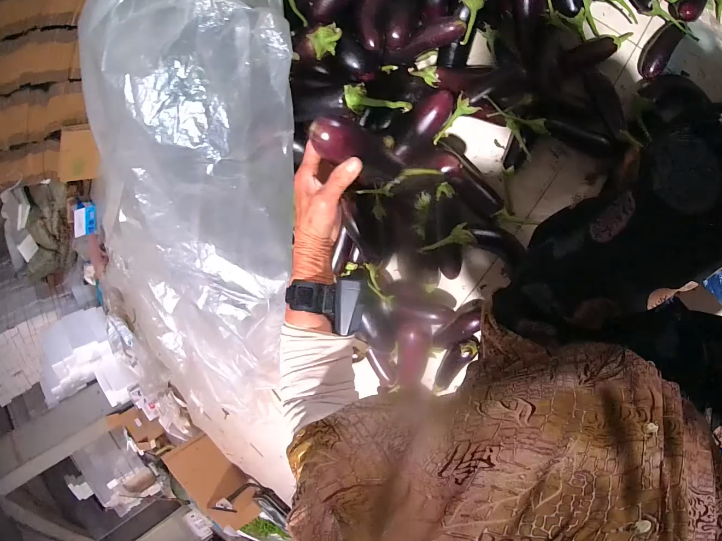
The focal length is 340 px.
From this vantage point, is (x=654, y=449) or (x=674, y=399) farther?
(x=674, y=399)

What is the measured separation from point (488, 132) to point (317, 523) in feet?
2.205

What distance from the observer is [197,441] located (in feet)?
6.802

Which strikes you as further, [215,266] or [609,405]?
[215,266]

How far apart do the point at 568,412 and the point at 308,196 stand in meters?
0.349

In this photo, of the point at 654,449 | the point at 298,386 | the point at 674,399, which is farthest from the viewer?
the point at 298,386

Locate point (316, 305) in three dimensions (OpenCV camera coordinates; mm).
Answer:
(-53, 40, 389)

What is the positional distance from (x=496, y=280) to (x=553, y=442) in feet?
1.665

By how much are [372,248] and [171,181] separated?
17.03 inches

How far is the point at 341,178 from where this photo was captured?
14.22 inches

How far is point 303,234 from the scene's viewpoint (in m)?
0.393

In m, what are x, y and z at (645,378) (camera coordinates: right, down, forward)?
(0.244, 0.102, 0.205)

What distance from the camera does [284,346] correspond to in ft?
1.298

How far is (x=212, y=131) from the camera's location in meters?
0.360

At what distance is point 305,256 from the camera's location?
397 millimetres

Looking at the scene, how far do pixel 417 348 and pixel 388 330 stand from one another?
3.15 inches

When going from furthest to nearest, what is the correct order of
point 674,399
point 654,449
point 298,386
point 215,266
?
point 215,266, point 298,386, point 674,399, point 654,449

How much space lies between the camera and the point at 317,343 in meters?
0.385

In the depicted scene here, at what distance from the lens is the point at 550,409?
0.226 m

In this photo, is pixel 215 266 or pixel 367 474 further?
pixel 215 266

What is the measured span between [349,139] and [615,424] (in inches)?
14.87

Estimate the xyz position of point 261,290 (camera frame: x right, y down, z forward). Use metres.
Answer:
(-0.172, 0.034, 0.562)

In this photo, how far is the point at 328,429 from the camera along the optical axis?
307 millimetres
